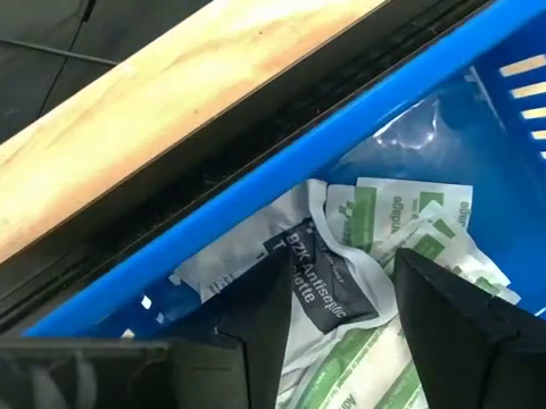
greater camera distance (point (428, 68), point (514, 169)):
point (514, 169)
viewer distance to point (251, 336):
6 centimeters
point (253, 341) camera range:
6 centimeters
point (377, 260) depth:
10 centimeters
